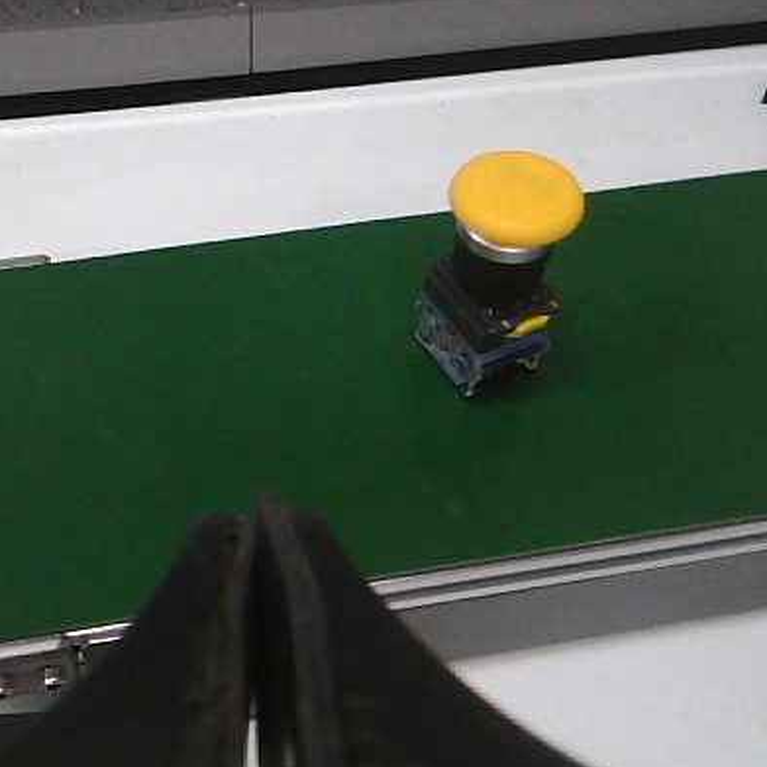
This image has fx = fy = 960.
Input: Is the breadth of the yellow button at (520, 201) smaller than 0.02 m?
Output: no
